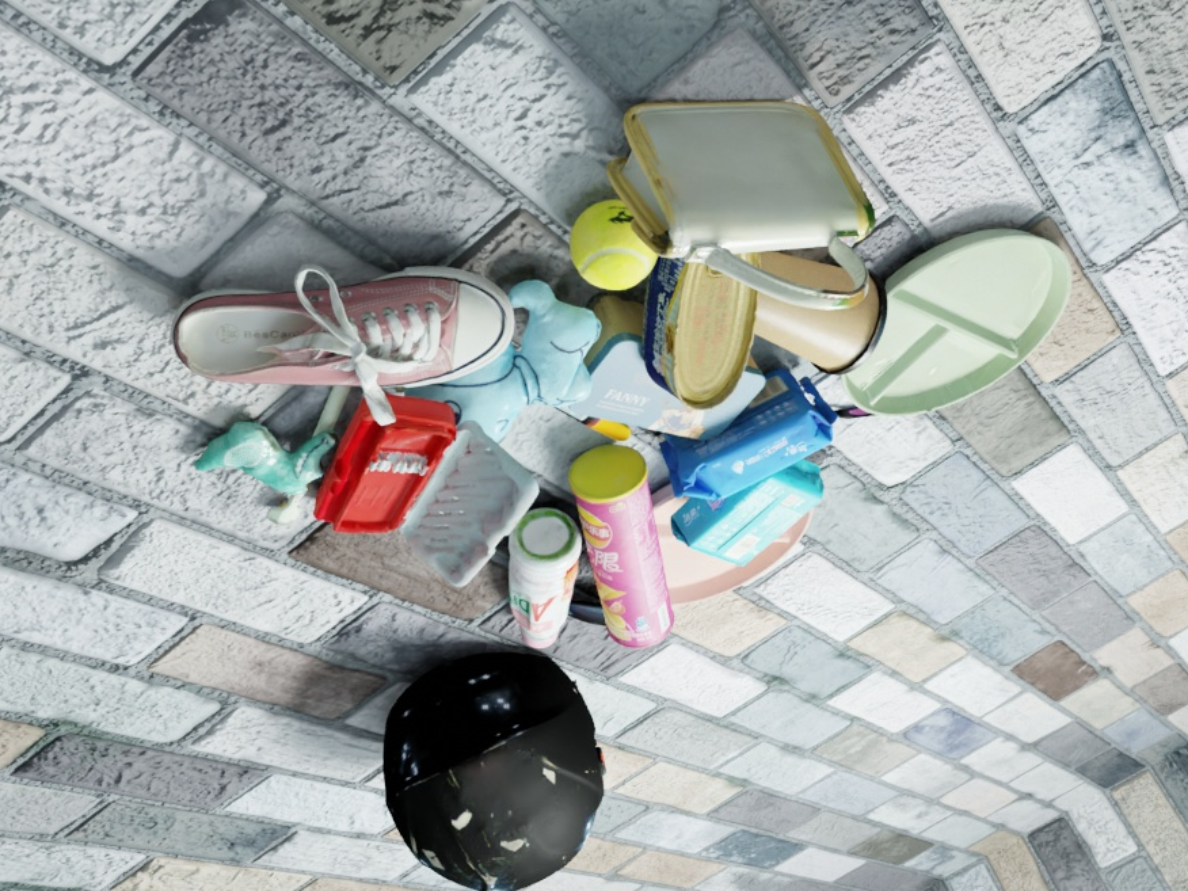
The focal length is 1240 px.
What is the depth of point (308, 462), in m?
0.986
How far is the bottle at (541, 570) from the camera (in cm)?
122.5
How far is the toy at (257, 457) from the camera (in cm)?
97.3
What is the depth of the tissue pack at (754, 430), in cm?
111.0
